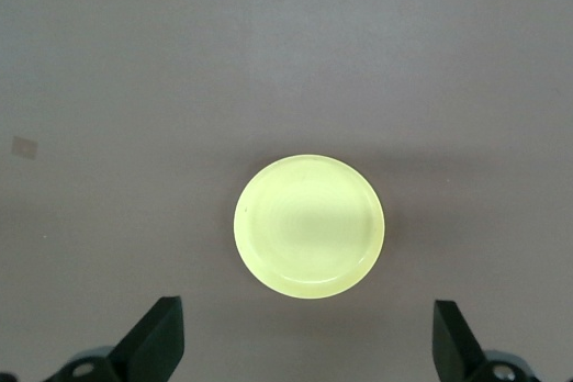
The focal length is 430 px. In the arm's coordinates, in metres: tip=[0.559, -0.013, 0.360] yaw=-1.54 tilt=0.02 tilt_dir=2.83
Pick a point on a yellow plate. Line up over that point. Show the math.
Yellow plate: pixel (309, 213)
Where the gripper would land: (330, 162)
Offset right in the picture ≈ -0.028 m
Offset up in the picture ≈ -0.065 m
Picture right, in the arm's axes = (cos(yaw), sin(yaw)) = (cos(-1.54), sin(-1.54)) = (0.031, -1.000)
Picture up, in the arm's axes = (-sin(yaw), cos(yaw)) = (1.000, 0.031)
Move = offset right × picture right + offset up × picture up = -0.028 × (0.031, -1.000) + (-0.065) × (1.000, 0.031) = (-0.066, 0.026) m
Goal = tip + move = (0.559, -0.013) + (-0.066, 0.026) = (0.493, 0.013) m
Distance to move = √((-0.066)² + 0.026²) = 0.071 m
Lined up already (within 0.02 m)? 0.071 ≥ 0.02, so no
